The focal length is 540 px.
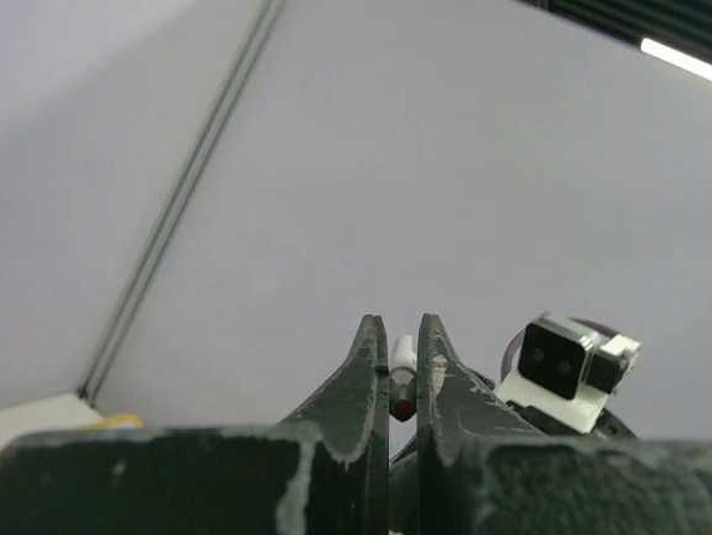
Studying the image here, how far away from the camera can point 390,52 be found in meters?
0.87

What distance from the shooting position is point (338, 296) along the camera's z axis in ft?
2.94

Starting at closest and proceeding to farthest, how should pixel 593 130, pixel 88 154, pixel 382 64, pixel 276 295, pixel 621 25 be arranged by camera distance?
pixel 593 130 < pixel 88 154 < pixel 382 64 < pixel 276 295 < pixel 621 25

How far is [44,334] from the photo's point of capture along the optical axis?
908 mm

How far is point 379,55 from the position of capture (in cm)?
87.6

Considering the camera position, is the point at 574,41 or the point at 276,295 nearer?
the point at 574,41

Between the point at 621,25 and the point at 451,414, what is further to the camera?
the point at 621,25

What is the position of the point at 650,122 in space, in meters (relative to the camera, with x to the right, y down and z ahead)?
(0.426, -0.210, 0.731)

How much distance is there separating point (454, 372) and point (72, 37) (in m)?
0.77

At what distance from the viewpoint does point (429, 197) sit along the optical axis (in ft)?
2.77

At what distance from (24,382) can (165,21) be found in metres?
0.61

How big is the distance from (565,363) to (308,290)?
24.78 inches

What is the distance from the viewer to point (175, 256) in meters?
1.01

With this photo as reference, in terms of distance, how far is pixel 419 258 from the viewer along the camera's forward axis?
2.788 ft

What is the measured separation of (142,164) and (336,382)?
0.89 metres

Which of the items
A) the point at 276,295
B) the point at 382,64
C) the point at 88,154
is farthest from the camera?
the point at 276,295

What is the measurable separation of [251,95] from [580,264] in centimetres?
62.3

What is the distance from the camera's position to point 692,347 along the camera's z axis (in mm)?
711

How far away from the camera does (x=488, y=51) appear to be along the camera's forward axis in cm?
81.4

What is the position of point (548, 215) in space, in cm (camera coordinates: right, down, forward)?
(29.0, -7.8, 78.1)

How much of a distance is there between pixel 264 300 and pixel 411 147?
361 millimetres

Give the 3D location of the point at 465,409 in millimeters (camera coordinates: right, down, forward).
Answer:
(17, 22, 83)

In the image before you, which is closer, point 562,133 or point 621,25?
point 562,133
